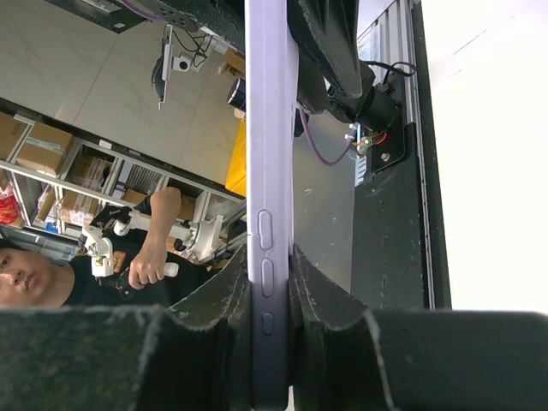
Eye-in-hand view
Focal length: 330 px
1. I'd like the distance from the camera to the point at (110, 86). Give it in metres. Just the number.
2.49
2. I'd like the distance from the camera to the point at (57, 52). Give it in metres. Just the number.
2.36
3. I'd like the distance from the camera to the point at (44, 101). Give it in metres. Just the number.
2.29
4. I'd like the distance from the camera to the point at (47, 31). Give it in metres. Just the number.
2.35
